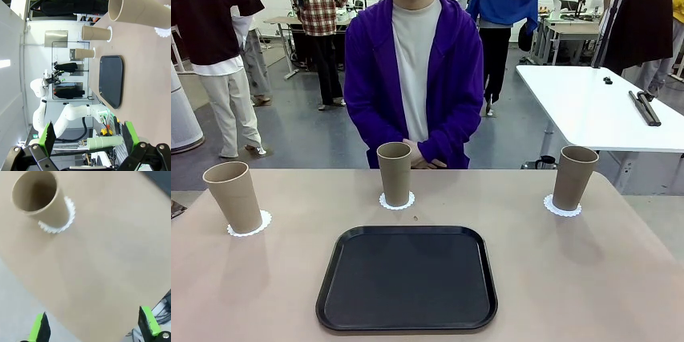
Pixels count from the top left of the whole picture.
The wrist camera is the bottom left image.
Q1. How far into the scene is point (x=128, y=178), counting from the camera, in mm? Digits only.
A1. 397

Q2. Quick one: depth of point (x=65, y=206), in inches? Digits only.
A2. 13.3

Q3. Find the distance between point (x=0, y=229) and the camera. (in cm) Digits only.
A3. 42.3

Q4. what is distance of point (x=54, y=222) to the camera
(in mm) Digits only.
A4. 344

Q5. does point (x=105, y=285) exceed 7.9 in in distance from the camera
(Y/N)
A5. Y

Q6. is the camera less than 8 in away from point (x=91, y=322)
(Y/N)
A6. N

